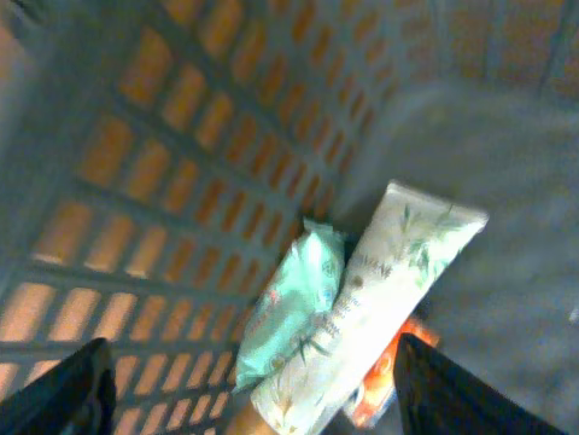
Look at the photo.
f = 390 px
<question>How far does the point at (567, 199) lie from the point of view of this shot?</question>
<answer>26.3 cm</answer>
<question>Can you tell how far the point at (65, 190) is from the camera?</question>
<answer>14.4 cm</answer>
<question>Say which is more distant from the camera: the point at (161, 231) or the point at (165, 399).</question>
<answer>the point at (165, 399)</answer>
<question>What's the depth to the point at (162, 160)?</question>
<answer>17.4 cm</answer>
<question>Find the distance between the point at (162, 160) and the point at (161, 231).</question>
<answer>3.6 cm</answer>
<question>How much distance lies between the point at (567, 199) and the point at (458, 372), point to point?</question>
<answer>23.8 cm</answer>
